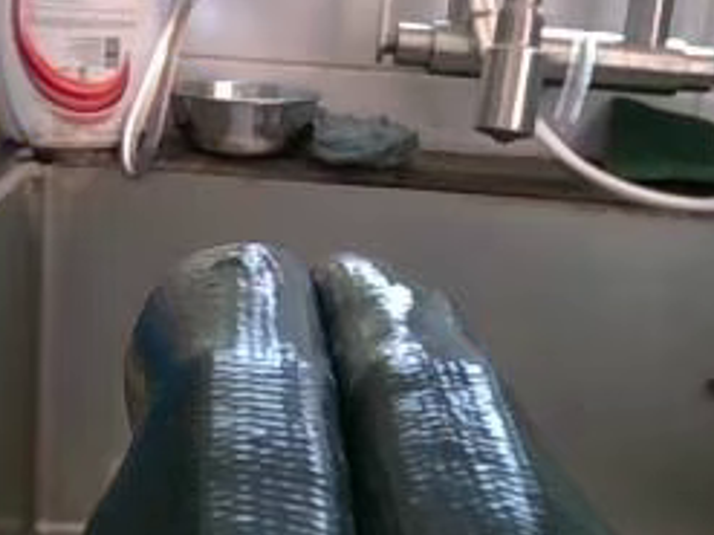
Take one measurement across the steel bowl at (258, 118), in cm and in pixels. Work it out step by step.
Real size ≈ 7.6 cm
Edges: (177, 118), (313, 118)
Apparent size = 313 - 177 = 136 px
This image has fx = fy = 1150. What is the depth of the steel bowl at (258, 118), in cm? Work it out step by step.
Distance from the camera = focal length × real size / apparent size = 1150 × 7.6 / 136 = 64.3 cm
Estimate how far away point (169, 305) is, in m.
0.091
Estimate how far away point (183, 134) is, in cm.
64.4
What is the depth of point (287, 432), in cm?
6.8
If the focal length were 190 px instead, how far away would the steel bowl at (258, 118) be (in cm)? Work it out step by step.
Distance from the camera = focal length × real size / apparent size = 190 × 7.6 / 136 = 10.6 cm
